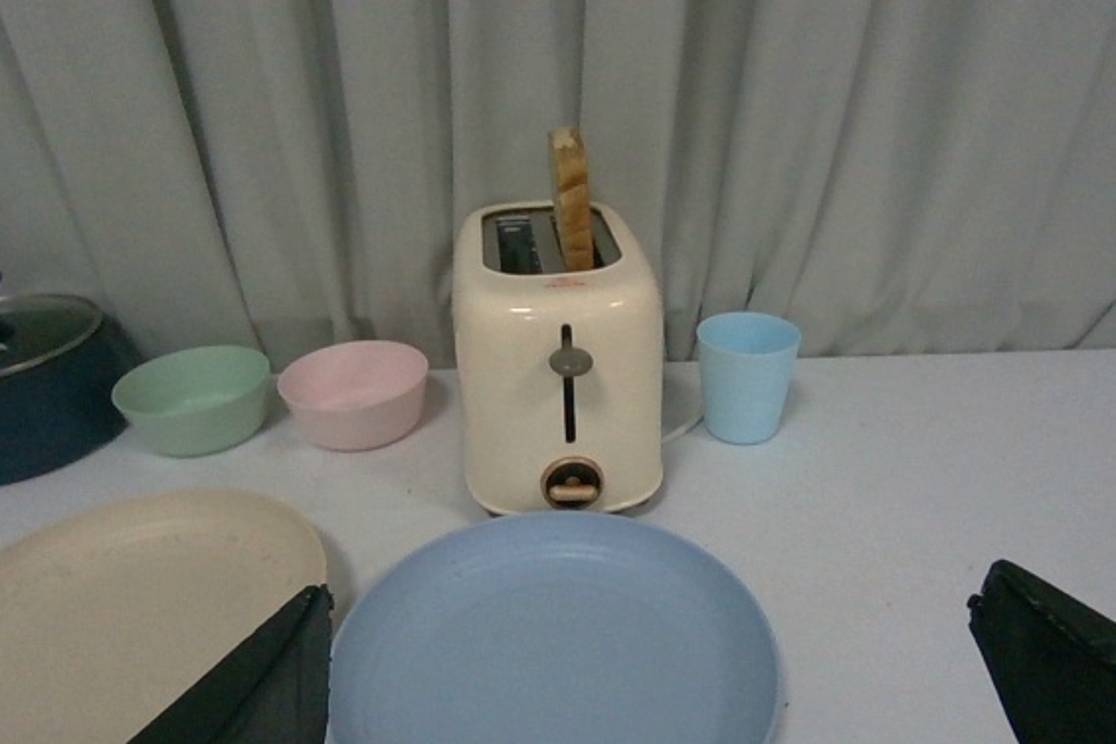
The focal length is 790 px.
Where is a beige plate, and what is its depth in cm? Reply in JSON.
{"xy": [84, 626], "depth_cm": 45.6}
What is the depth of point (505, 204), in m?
0.621
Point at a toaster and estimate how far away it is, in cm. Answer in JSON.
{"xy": [558, 345], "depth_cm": 45.7}
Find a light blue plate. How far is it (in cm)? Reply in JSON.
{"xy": [558, 679], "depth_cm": 41.4}
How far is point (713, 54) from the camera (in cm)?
59.1
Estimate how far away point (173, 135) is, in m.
0.596
